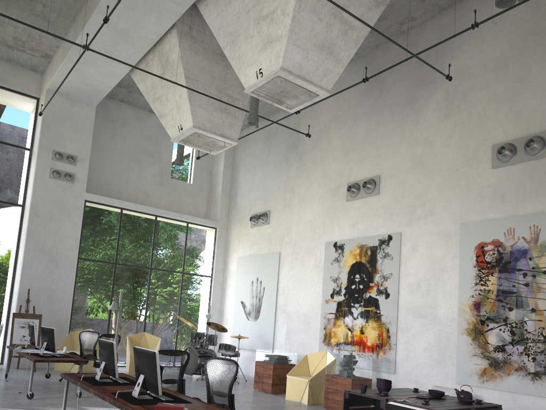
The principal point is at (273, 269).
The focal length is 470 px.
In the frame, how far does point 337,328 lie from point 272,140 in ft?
23.5

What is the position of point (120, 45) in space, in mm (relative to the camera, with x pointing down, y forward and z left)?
(-5212, 10883, 3550)

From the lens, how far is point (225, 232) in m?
16.7

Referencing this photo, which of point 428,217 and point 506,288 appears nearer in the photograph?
point 506,288

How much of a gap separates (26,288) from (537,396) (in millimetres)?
12269

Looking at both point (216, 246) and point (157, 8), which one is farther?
point (216, 246)

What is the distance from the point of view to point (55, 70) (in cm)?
1246

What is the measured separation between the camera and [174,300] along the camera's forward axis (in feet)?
113

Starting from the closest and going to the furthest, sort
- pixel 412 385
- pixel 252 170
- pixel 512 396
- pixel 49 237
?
pixel 512 396 → pixel 412 385 → pixel 49 237 → pixel 252 170

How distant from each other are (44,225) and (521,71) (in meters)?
12.1

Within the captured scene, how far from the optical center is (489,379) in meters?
8.21

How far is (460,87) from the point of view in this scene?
9.46 m

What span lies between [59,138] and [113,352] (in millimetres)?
9667

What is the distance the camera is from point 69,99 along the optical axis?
45.0 ft

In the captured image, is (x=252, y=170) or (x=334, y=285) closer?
(x=334, y=285)

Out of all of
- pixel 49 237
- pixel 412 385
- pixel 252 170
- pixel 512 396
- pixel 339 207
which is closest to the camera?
pixel 512 396

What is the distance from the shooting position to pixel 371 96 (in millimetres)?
11393

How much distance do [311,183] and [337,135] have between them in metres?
1.45

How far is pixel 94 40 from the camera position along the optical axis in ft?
35.3

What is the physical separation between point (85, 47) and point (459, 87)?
7301mm

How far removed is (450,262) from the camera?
29.9 ft

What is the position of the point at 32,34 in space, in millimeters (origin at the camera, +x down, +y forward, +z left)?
(-6035, 12029, 6170)

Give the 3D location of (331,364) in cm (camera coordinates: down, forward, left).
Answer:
(872, 4317, -543)
